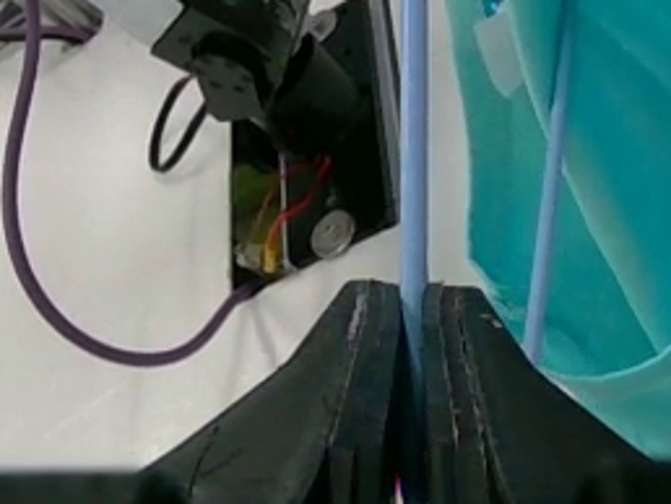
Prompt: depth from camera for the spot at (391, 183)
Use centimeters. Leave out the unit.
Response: 58.9

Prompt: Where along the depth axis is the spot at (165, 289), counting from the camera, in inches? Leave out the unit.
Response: 26.3

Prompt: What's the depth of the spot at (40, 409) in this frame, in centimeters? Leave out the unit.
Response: 68.4

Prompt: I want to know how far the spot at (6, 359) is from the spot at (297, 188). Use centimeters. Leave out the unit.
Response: 25.6

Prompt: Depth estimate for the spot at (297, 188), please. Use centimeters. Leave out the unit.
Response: 62.9

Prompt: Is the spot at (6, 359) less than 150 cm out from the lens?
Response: yes

